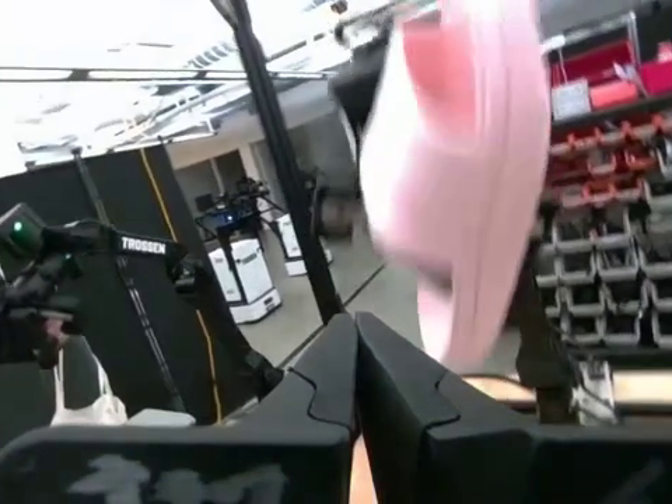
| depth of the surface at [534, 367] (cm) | 73.6 |
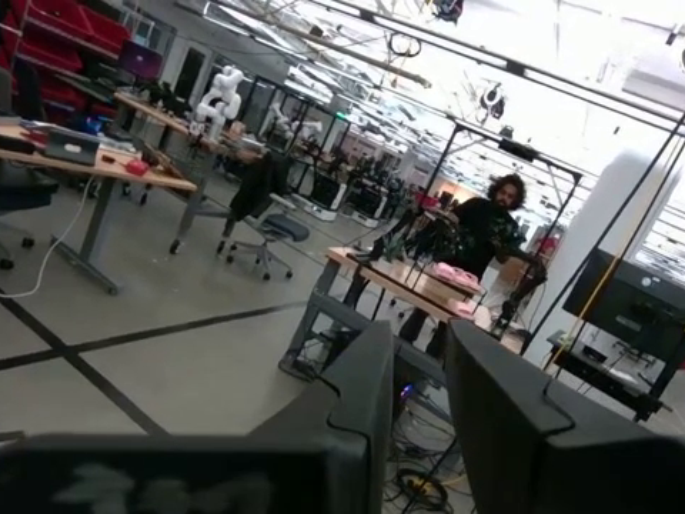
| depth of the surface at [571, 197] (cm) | 288.5 |
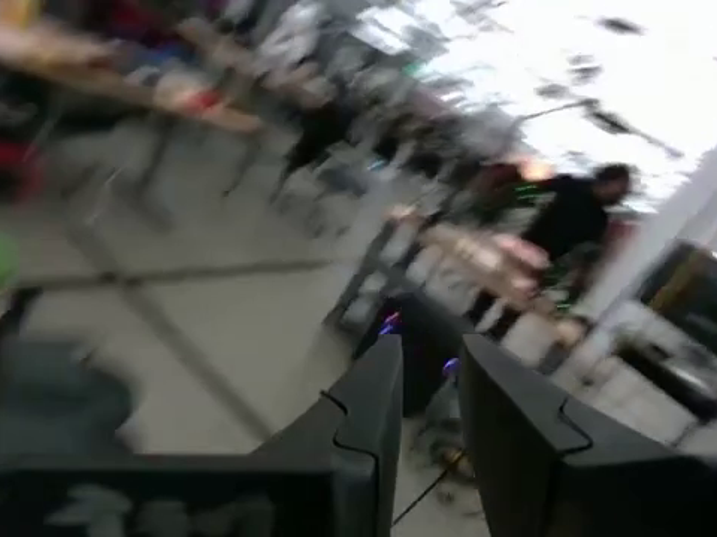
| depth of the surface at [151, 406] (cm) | 179.1 |
